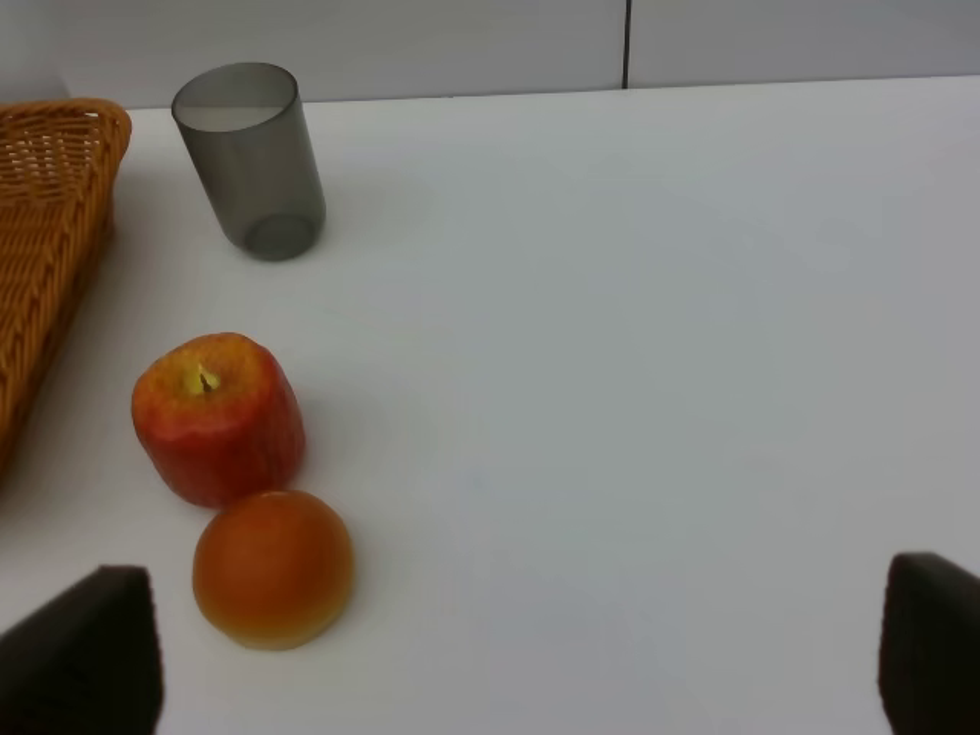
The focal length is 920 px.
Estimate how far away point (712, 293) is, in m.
0.508
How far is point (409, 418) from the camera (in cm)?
46.5
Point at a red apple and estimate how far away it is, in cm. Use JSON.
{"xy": [219, 418], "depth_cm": 39.6}
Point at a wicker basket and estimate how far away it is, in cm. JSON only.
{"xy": [46, 261], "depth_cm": 46.7}
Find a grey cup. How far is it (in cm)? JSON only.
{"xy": [248, 158], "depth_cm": 49.2}
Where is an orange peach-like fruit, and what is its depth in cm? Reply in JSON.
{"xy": [273, 568], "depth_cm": 36.7}
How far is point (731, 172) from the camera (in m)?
0.578
